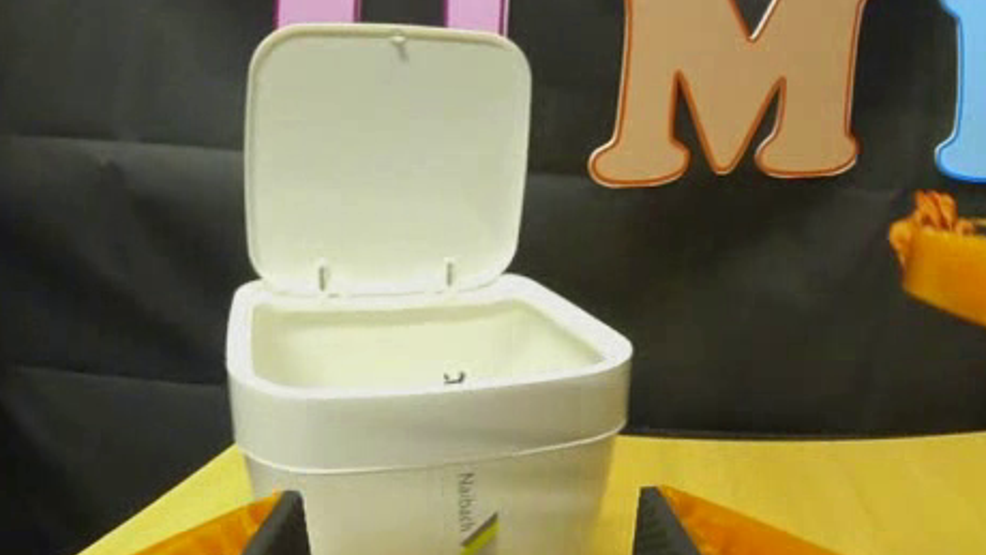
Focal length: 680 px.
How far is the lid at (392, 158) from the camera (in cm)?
45.0
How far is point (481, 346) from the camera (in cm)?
46.9
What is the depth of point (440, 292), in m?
0.466
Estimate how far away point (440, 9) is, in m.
0.707
